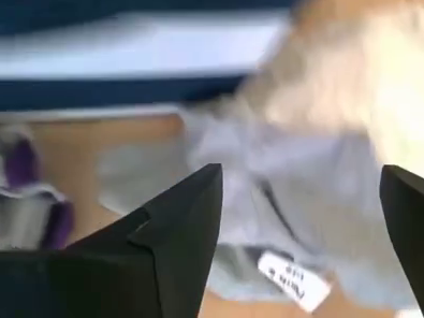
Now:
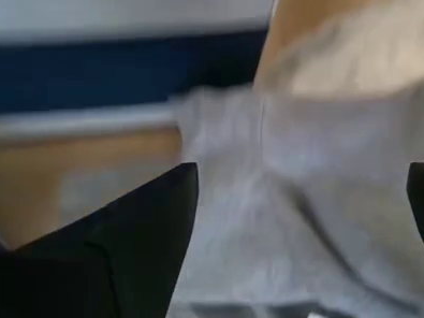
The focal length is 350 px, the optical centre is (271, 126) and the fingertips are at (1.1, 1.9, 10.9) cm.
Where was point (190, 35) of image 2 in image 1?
[194, 74]
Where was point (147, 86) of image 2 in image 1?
[157, 95]
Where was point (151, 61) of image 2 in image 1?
[164, 84]
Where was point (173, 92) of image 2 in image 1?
[177, 101]
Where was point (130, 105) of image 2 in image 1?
[143, 103]
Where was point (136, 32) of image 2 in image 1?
[158, 72]
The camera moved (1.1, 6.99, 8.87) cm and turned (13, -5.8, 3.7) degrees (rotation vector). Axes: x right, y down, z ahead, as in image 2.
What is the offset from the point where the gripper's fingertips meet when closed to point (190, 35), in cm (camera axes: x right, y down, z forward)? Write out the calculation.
In image 1: (194, 74)
Lens distortion: small
Corrected for the turn = (194, 74) rotated by (-13, 5.8, -3.7) degrees = (230, 158)
Disparity in y = 158 − 35 = 123 px
Pixels from centre = 158 − 126 = 32 px
Depth = (focal length × move down − pixels from centre × move ahead) / disparity = (350 × 6.99 − 32 × 8.87) / 123 = (2446.5 − 283.84) / 123 = 2162.66 / 123 = 17.6 cm
Right of the camera = (x − centre x) × depth / focal length = (190 − 271) × 17.6 / 350 = -4.1 cm
Down from the camera = (y − centre y) × depth / focal length = (35 − 126) × 17.6 / 350 = -4.6 cm
From the fingertips = (right, down, depth) − fingertips = (-4.1, -4.6, 17.6) − (1.1, 1.9, 10.9) = (-5.2, -6.5, 6.7) cm
Between the fingers? no
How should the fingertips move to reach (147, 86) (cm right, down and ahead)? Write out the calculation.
In image 1: (157, 95)
Lens distortion: small
Corrected for the turn = (157, 95) rotated by (-13, 5.8, -3.7) degrees = (195, 181)
Disparity in y = 181 − 86 = 95 px
Pixels from centre = 181 − 126 = 55 px
Depth = (focal length × move down − pixels from centre × move ahead) / disparity = (350 × 6.99 − 55 × 8.87) / 95 = (2446.5 − 487.85) / 95 = 1958.65 / 95 = 20.6 cm
Right of the camera = (x − centre x) × depth / focal length = (147 − 271) × 20.6 / 350 = -7.3 cm
Down from the camera = (y − centre y) × depth / focal length = (86 − 126) × 20.6 / 350 = -2.4 cm
From the fingertips = (right, down, depth) − fingertips = (-7.3, -2.4, 20.6) − (1.1, 1.9, 10.9) = (-8.4, -4.3, 9.7) cm
Between the fingers? no
